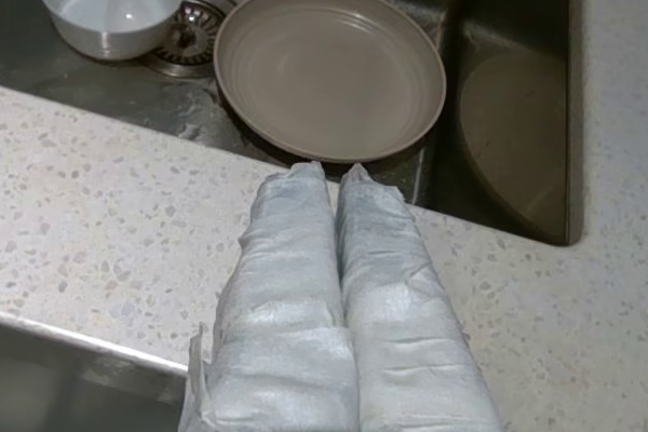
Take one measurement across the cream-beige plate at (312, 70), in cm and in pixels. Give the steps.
Physical size ≈ 19.7 cm
Edge pixels: (215, 54), (444, 92)
Size in the image = sqrt((444 - 215)^2 + (92 - 54)^2) = 232 px
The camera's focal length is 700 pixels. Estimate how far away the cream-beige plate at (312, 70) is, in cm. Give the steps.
Distance = focal length * physical size / size in the image = 700 * 19.7 / 232 = 59.4 cm
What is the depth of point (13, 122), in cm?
28.9
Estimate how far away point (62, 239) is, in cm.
26.8
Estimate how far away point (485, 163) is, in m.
0.46
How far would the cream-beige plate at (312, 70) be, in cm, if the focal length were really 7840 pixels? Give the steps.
Distance = focal length * physical size / size in the image = 7840 * 19.7 / 232 = 665.7 cm
